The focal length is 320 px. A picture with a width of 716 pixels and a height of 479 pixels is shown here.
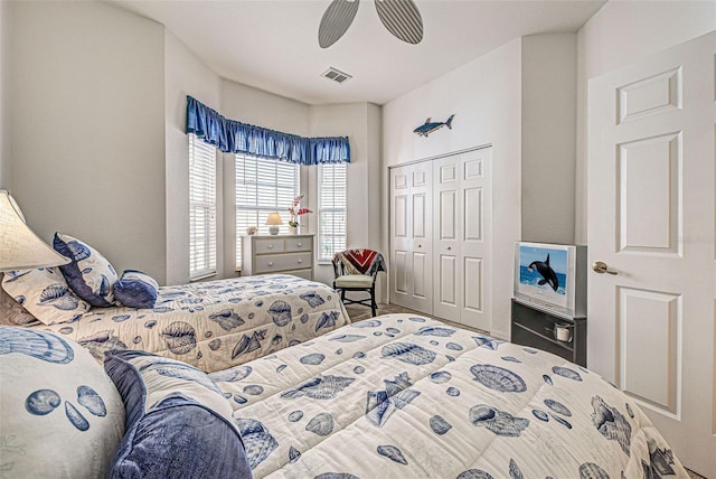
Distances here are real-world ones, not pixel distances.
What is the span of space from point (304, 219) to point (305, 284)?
84.3 inches

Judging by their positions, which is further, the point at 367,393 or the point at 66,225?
the point at 66,225

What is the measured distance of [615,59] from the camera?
238cm

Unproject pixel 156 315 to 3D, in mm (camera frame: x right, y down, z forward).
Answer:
(-1171, 438, 1837)

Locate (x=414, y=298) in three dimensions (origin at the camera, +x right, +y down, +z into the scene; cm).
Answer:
(77, 80, 432)

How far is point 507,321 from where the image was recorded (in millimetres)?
3199

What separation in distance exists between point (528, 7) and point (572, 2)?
1.03 feet

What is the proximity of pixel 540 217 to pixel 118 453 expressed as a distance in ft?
10.7

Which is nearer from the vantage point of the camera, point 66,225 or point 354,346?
point 354,346

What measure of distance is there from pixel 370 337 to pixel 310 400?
20.8 inches

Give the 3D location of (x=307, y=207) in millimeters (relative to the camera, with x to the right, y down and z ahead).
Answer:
(-756, -473, 4703)

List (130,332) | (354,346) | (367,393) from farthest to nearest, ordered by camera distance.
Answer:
1. (130,332)
2. (354,346)
3. (367,393)

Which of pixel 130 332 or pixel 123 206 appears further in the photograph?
pixel 123 206

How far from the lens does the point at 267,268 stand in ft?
12.7

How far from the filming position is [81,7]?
244 cm

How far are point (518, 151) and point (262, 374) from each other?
117 inches

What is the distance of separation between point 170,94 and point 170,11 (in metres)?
0.65

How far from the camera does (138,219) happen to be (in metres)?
2.71

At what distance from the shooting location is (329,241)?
469 cm

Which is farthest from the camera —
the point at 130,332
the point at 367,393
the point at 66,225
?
the point at 66,225

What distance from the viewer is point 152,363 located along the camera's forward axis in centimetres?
82

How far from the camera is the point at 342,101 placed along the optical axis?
14.7 feet

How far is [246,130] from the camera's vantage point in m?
3.98
